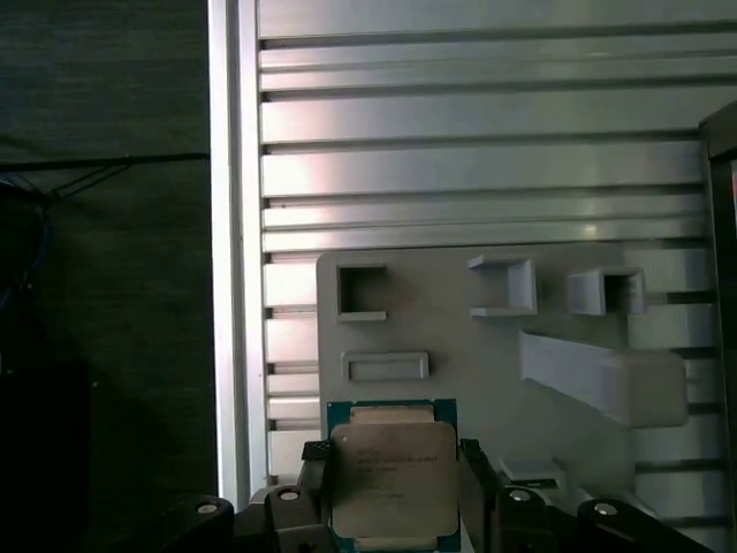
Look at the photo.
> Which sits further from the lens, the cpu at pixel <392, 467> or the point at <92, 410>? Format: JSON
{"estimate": "point at <92, 410>"}
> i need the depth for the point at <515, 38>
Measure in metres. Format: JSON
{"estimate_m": 0.336}
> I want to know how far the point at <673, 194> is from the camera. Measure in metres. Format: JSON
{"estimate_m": 0.331}
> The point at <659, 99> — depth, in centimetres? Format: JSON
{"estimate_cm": 33.2}
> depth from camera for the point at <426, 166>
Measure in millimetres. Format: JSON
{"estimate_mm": 332}
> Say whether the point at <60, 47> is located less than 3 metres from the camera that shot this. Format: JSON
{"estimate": true}
